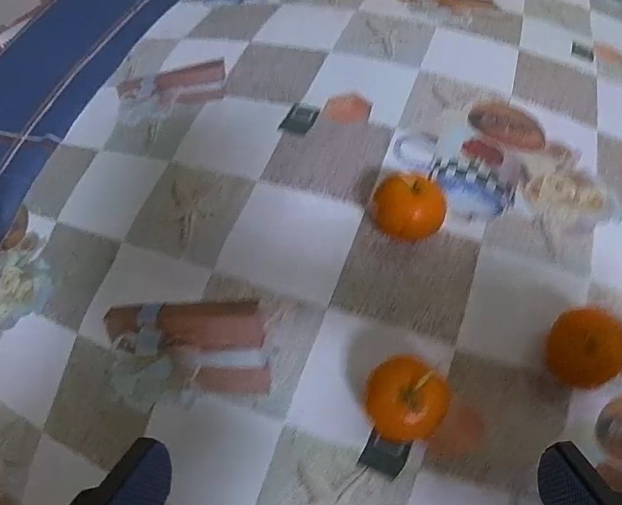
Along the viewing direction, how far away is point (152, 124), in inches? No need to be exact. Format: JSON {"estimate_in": 12}
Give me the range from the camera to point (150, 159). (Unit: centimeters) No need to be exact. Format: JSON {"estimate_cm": 29}
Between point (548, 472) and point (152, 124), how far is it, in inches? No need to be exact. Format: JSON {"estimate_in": 12}
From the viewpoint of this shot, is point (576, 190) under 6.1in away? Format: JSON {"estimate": false}
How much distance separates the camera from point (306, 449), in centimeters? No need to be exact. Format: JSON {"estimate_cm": 19}
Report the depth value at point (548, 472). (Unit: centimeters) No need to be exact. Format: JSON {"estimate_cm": 9}
